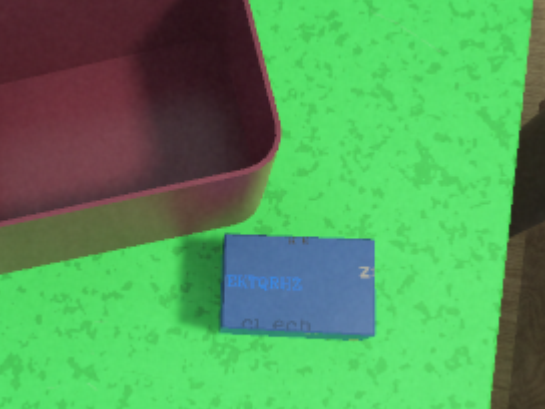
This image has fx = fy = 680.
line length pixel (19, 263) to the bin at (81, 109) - 9.1 centimeters
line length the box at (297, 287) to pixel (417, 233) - 7.9 centimeters
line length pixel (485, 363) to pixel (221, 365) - 12.4 centimeters
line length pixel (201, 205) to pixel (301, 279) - 5.7 centimeters
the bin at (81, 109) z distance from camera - 35.5 centimeters
